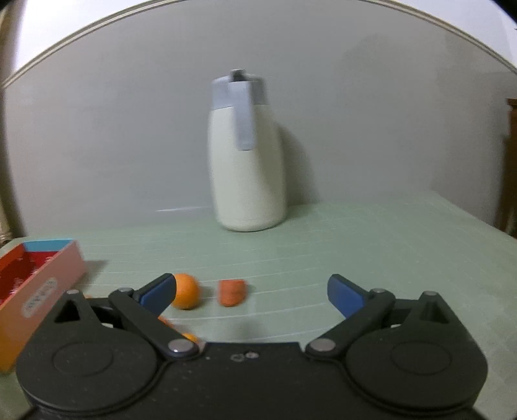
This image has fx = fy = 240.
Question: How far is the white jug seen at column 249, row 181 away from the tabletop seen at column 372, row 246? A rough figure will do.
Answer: 21 centimeters

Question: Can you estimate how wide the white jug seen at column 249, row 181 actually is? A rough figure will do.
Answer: 13 centimeters

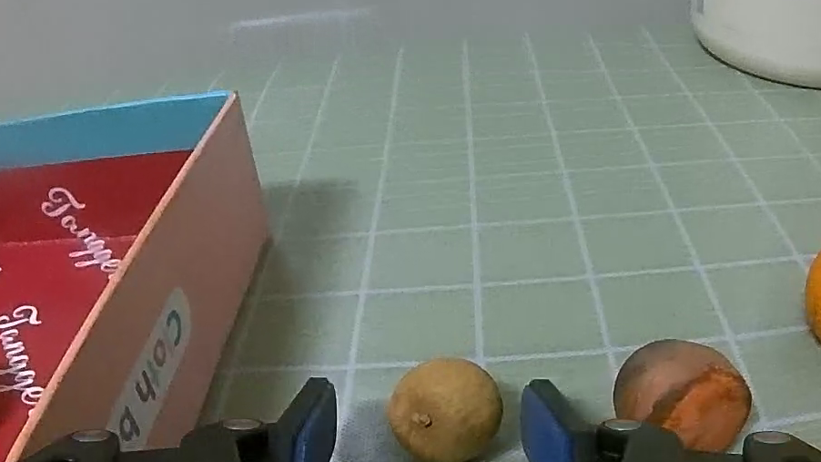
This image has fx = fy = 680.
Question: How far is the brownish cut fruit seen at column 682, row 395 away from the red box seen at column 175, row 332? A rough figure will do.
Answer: 12 centimeters

